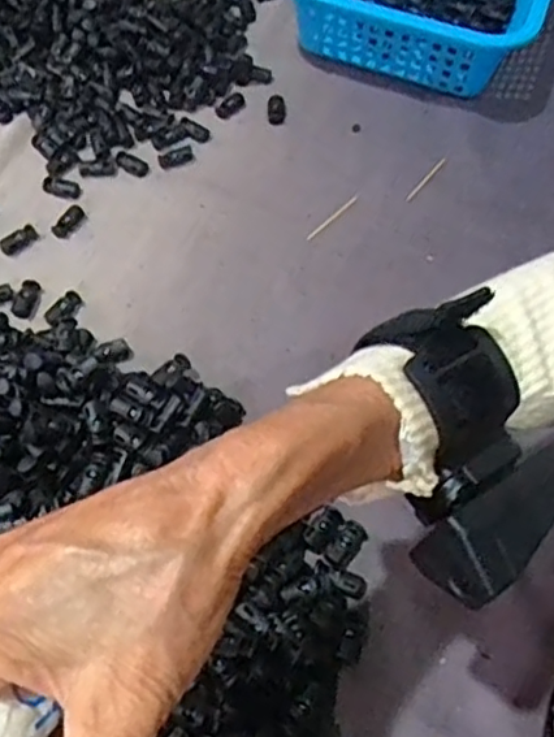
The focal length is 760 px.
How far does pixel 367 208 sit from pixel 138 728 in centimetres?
46.6

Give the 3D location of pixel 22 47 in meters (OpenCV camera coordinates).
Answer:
(-0.223, -0.282, 0.648)

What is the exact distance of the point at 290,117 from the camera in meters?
0.629

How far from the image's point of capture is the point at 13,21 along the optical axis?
0.651 meters

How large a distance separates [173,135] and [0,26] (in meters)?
0.199

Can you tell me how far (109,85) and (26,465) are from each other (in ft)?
1.182

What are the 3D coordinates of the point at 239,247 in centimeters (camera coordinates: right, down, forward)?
(-2.8, -9.0, 55.7)

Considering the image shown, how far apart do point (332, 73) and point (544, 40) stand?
19.4 centimetres

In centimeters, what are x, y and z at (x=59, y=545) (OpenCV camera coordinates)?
(-5.9, 4.7, 20.5)

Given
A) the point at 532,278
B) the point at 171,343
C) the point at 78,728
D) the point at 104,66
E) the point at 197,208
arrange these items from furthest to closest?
the point at 104,66 > the point at 197,208 > the point at 171,343 > the point at 532,278 > the point at 78,728

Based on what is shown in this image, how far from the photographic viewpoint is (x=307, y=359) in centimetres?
50.8

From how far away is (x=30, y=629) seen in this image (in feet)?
0.637

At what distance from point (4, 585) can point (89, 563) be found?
0.072ft

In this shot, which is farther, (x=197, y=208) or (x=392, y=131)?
(x=392, y=131)

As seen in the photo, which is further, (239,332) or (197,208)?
(197,208)

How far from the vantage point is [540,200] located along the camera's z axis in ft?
2.007

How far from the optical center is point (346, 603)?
1.386ft

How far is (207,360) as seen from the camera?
50.5cm

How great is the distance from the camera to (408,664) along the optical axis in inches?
16.27

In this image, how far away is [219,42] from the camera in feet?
2.172

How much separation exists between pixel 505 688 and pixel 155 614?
27.5cm

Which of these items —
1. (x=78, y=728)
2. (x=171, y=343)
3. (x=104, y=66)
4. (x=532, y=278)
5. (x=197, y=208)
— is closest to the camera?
(x=78, y=728)
